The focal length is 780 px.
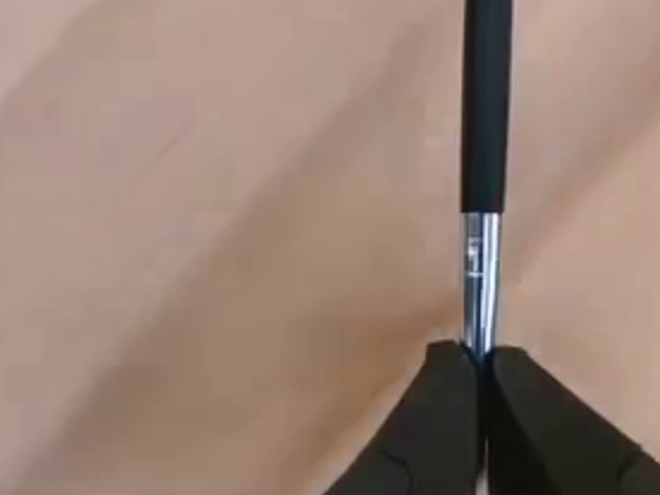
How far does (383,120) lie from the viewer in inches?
5.75

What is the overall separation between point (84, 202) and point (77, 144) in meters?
0.010

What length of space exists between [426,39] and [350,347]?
0.059 m

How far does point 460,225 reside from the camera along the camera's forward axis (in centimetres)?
14.6

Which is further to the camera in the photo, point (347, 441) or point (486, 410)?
point (347, 441)

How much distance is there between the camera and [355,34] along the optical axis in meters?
0.147

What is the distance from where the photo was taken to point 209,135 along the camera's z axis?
5.74 inches

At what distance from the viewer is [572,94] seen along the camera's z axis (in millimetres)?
146

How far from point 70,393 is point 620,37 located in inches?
4.83

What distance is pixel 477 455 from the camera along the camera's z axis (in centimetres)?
7.2

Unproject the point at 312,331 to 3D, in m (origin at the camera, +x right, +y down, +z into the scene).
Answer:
(-0.003, 0.016, 0.145)

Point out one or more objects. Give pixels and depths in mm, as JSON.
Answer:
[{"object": "handle", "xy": [491, 37], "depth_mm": 90}]

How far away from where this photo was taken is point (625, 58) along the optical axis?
0.147m

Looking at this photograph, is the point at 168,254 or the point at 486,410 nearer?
the point at 486,410

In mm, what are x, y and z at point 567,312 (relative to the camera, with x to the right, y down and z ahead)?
(46, 12, 145)

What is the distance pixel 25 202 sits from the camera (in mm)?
145

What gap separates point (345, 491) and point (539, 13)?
0.112 metres
